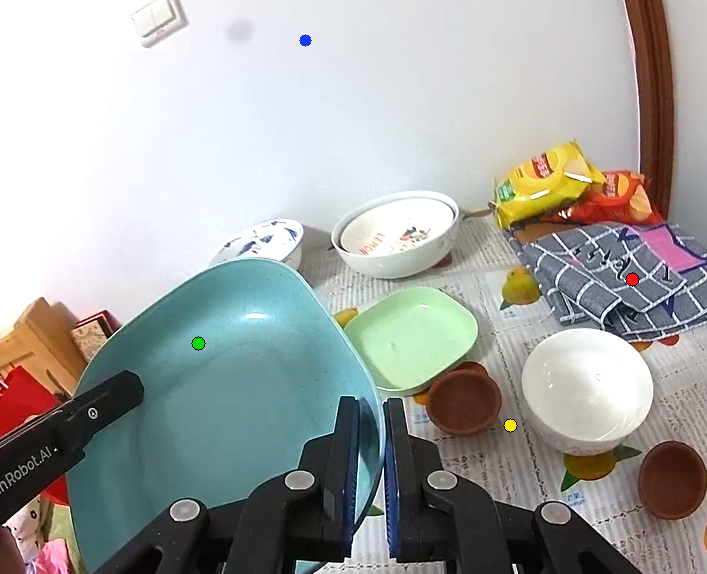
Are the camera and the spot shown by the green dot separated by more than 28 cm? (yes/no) No
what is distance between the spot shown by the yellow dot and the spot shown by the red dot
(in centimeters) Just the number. 24.6
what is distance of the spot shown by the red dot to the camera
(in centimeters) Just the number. 35.8
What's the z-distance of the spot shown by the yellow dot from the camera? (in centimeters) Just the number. 31.0
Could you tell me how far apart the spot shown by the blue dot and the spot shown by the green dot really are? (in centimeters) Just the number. 52.1
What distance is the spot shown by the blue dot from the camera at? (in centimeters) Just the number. 48.3
